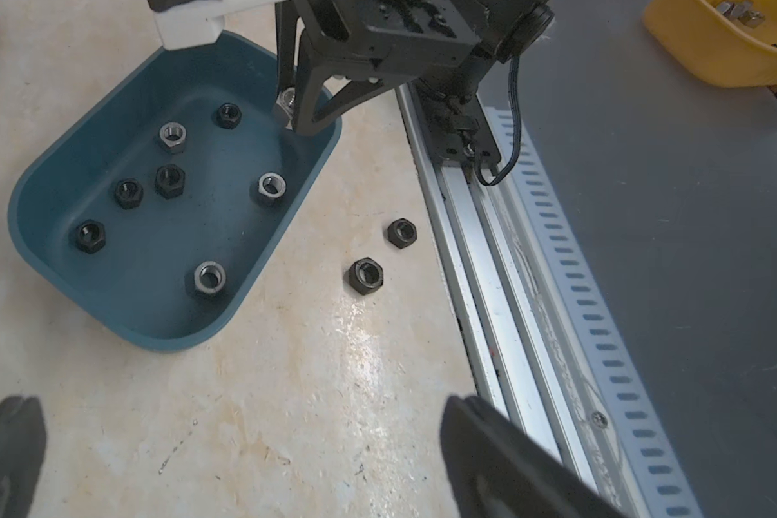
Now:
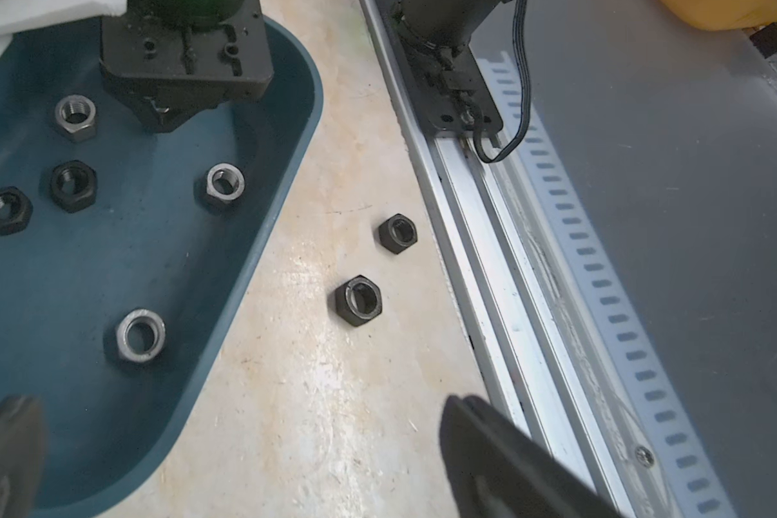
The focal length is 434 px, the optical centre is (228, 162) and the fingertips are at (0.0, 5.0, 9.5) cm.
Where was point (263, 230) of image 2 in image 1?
[287, 215]
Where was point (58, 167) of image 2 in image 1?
[161, 168]
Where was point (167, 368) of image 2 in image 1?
[222, 298]
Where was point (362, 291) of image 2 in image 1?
[368, 268]
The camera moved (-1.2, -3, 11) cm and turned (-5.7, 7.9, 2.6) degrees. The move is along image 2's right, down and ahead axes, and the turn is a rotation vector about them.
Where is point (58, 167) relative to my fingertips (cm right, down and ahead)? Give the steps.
Same point in image 1: (161, 168)
Lens distortion: small
Without the rotation = (161, 168) rotated by (5.7, -7.9, -2.6) degrees = (97, 129)
Parallax in x = 97 - 58 = 39 px
Pixels from centre = 97 - 228 = -131 px
Depth = (focal length * move right - pixels from centre * move ahead) / parallax = (434 * (-1.2) - (-131) * 11) / 39 = (-520.8 - (-1441)) / 39 = 920.2 / 39 = 23.6 cm
Right of the camera = (x - centre x) * depth / focal length = (58 - 228) * 23.6 / 434 = -9.2 cm
Down from the camera = (y - centre y) * depth / focal length = (167 - 162) * 23.6 / 434 = 0.3 cm
From the fingertips = (right, down, depth) - fingertips = (-9.2, 0.3, 23.6) - (0.0, 5.0, 9.5) = (-9.2, -4.7, 14.1) cm
Between the fingers? no
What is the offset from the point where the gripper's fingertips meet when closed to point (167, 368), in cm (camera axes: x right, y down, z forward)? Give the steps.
Same point in image 1: (222, 298)
Lens distortion: small
Without the rotation = (222, 298) rotated by (5.7, -7.9, -2.6) degrees = (168, 254)
Parallax in y = 254 - 368 = -114 px
Pixels from centre = 254 - 162 = 92 px
Depth = (focal length * move down - pixels from centre * move ahead) / parallax = (434 * (-3) - 92 * 11) / (-114) = (-1302 - 1012) / (-114) = -2314 / (-114) = 20.3 cm
Right of the camera ≈ -2.9 cm
Down from the camera ≈ 9.0 cm
From the fingertips = (right, down, depth) - fingertips = (-2.9, 9.0, 20.3) - (0.0, 5.0, 9.5) = (-2.9, 4.0, 10.8) cm
Between the fingers? no
